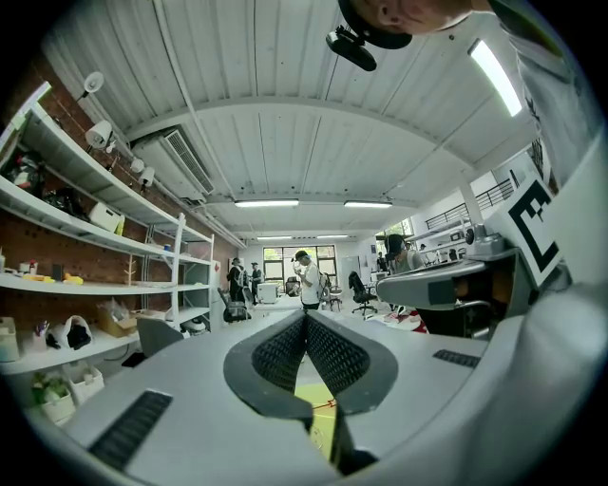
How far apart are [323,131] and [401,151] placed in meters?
1.422

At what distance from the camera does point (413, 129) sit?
1.425m

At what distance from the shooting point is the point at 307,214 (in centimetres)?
433.0

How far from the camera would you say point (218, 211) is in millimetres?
3638

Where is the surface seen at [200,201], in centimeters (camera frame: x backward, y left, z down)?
(-248.7, 206.7, -78.7)

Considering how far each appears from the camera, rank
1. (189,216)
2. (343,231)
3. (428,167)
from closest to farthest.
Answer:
(428,167)
(189,216)
(343,231)

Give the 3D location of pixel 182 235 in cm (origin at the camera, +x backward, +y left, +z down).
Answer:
(-209.2, 212.1, -8.3)

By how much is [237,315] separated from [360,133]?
3.750 meters

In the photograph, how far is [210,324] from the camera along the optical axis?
2298mm

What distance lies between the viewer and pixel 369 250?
18.296ft

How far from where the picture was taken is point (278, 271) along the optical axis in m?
5.523

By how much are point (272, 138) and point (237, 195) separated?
1717 mm

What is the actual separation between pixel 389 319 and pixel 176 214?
370.3cm

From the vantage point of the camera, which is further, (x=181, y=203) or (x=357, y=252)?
(x=357, y=252)

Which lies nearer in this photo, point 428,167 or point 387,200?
point 428,167

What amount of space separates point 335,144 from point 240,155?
148.3 cm

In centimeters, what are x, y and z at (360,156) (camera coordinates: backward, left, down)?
(-214.5, -97.2, -144.3)

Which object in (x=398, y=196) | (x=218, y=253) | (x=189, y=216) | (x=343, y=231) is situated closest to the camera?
(x=189, y=216)

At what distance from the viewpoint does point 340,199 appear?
3.330 m

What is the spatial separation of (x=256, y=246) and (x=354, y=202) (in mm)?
4446

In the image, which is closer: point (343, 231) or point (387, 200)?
point (387, 200)

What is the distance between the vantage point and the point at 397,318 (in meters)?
1.133

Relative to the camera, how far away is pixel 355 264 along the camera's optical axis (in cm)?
546.2
